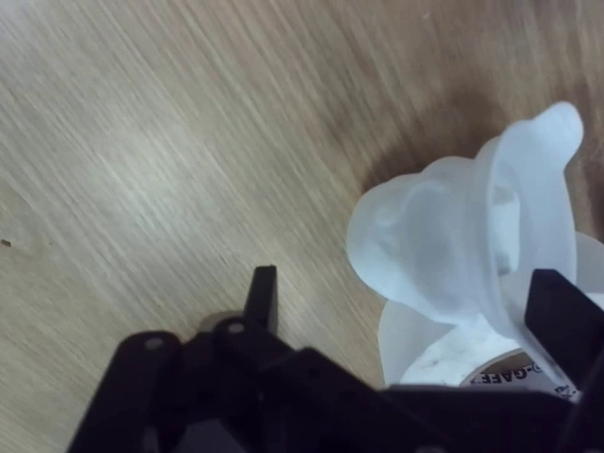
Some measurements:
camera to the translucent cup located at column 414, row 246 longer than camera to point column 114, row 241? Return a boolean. False
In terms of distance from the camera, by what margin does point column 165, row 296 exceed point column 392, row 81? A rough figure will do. About 0.06 metres.
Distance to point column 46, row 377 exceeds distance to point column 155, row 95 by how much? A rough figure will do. About 0.09 metres.
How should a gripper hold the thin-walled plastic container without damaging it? Grip it gently, since squeezing too hard could crush or bend its thin wall.
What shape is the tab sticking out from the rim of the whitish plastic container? The tab has a rounded end.
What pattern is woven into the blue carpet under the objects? There is no blue carpet; the surface is brownish with a wood-grain look.
